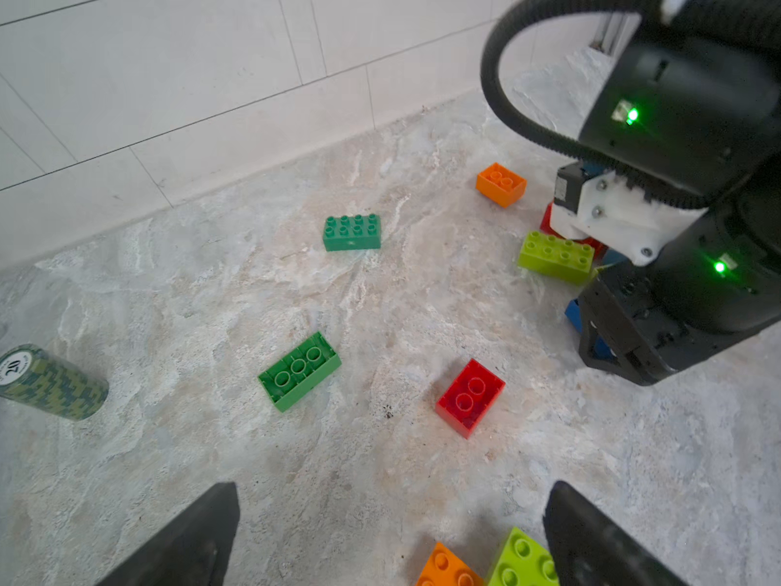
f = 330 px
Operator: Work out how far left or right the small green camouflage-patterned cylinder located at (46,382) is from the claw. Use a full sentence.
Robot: With respect to the gripper tips, the lateral displacement of the small green camouflage-patterned cylinder located at (46,382) is 10.6 in left.
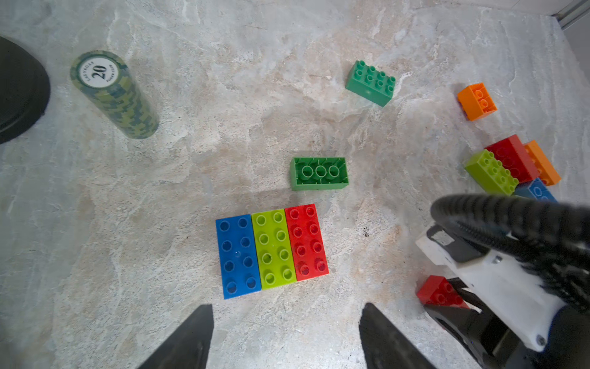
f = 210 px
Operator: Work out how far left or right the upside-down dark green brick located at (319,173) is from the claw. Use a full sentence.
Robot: With respect to the gripper tips, the lateral displacement of the upside-down dark green brick located at (319,173) is 1.4 in right.
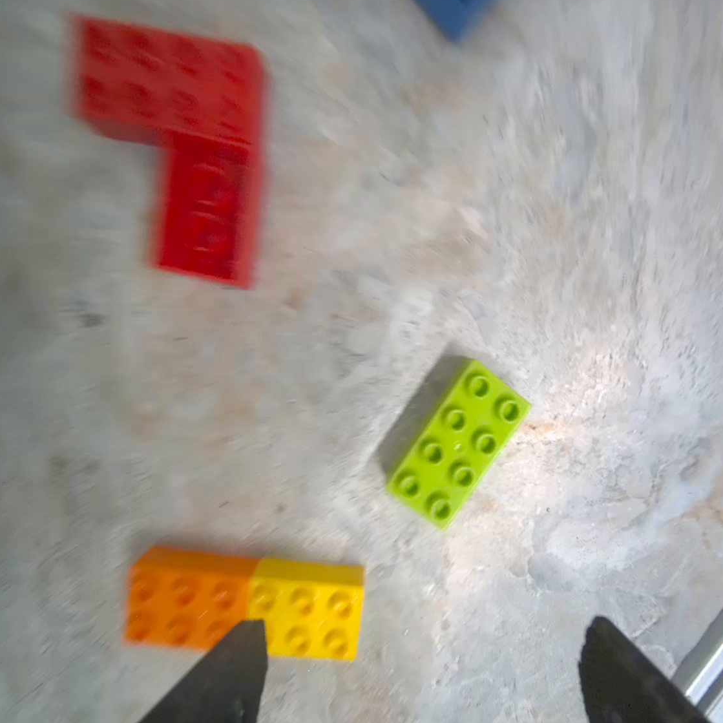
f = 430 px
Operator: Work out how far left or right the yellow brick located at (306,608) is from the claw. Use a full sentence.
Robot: With respect to the gripper tips, the lateral displacement of the yellow brick located at (306,608) is 2.0 in left.
